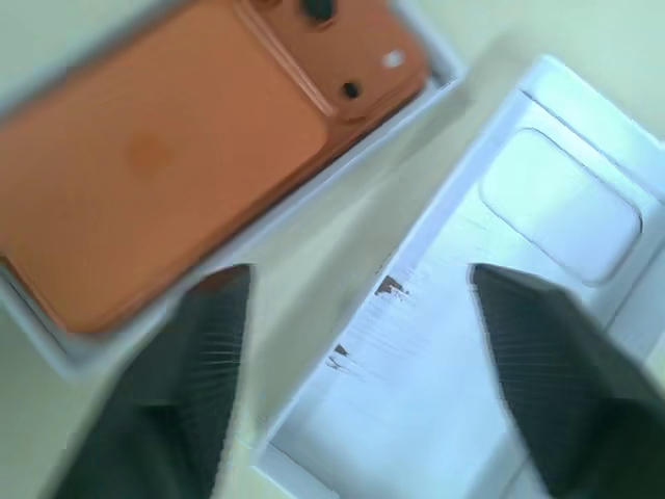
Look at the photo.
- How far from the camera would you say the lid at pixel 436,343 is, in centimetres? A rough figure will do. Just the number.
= 18
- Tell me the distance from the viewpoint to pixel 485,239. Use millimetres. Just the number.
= 187
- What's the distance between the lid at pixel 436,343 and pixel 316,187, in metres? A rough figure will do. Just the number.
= 0.08
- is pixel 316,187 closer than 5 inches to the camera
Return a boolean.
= false
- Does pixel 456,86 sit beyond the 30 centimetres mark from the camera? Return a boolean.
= false
